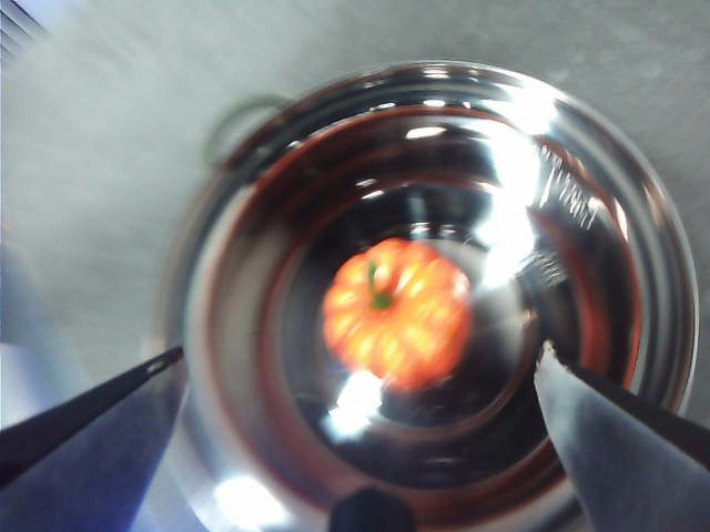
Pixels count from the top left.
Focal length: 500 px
Width-wise, the orange pumpkin comes in at 7.6 centimetres.
From where the picture was taken, the orange pumpkin is about 24.9 centimetres away.
